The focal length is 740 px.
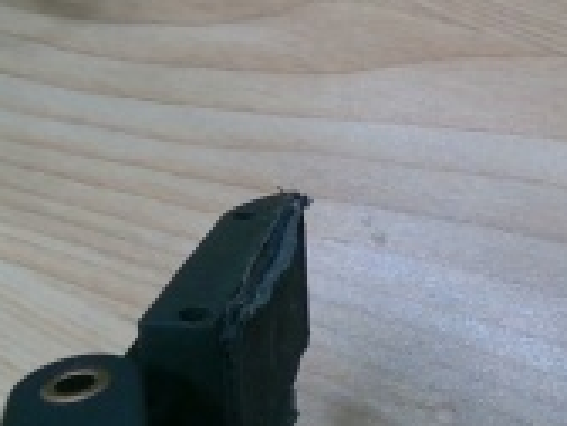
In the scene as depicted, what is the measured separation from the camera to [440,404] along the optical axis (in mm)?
111

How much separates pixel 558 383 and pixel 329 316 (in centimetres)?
3.9

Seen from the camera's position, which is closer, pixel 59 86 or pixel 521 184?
pixel 521 184

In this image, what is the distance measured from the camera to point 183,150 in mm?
155

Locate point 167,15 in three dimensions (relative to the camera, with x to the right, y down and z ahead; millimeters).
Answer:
(-26, -46, 181)

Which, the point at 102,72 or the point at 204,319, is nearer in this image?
the point at 204,319

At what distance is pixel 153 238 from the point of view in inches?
5.66

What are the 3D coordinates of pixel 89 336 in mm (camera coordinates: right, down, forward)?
(-32, 21, 135)

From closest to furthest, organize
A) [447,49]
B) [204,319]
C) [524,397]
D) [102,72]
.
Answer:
[204,319] → [524,397] → [447,49] → [102,72]

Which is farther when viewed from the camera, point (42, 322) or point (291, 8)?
point (291, 8)

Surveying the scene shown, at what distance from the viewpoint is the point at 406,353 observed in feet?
0.38

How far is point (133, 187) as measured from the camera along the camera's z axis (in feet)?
0.50

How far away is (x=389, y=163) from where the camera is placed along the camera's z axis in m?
0.14

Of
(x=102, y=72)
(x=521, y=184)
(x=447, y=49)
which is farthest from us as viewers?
(x=102, y=72)

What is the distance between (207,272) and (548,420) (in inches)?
2.28

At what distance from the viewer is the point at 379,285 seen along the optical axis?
0.12 meters

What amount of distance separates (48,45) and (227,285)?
12.5cm

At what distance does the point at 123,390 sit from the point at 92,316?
2.80 inches

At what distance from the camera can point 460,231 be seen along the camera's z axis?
127 mm

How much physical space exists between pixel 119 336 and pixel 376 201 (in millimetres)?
50

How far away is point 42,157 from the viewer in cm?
16.4

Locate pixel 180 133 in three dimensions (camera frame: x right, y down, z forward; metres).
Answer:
(-0.020, -0.016, 0.158)

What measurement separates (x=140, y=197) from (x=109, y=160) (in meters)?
0.01
